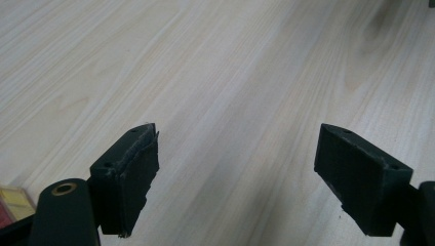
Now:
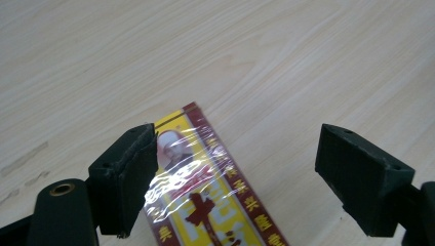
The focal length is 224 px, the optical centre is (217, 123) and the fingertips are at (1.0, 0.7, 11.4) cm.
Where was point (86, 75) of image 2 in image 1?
out of view
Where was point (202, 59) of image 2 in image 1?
[27, 110]
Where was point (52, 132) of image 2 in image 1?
out of view
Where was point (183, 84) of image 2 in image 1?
[2, 150]
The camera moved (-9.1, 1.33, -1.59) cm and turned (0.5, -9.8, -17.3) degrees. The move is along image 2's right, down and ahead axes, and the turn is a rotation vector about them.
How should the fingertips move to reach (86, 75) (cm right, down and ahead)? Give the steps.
Same point in image 1: out of view, so can't triangulate
Depth by eye: about 22.0 cm
Right of the camera: about -13.0 cm
Down from the camera: about -4.8 cm
Offset = (right, down, depth) - fingertips = (-13.0, -4.8, 22.0) - (1.0, 0.7, 11.4) = (-14.0, -5.5, 10.6) cm
Between the fingers? no
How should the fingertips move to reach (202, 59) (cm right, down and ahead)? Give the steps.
Same point in image 1: (27, 110)
Lens distortion: small
With the camera's turn undone = (27, 110) rotated by (-0.5, 9.8, 17.3) degrees = (95, 69)
Parallax in x = 95 - 202 = -107 px
Pixels from centre = 95 - 217 = -122 px
Depth = (focal length * move right - pixels from centre * move ahead) / parallax = (224 * (-9.1) - (-122) * (-1.59)) / (-107) = (-2038.4 - 193.98) / (-107) = -2232.38 / (-107) = 20.9 cm
Right of the camera = (x - centre x) * depth / focal length = (202 - 217) * 20.9 / 224 = -1.4 cm
Down from the camera = (y - centre y) * depth / focal length = (59 - 123) * 20.9 / 224 = -6.0 cm
Offset = (right, down, depth) - fingertips = (-1.4, -6.0, 20.9) - (1.0, 0.7, 11.4) = (-2.4, -6.7, 9.5) cm
Between the fingers? no
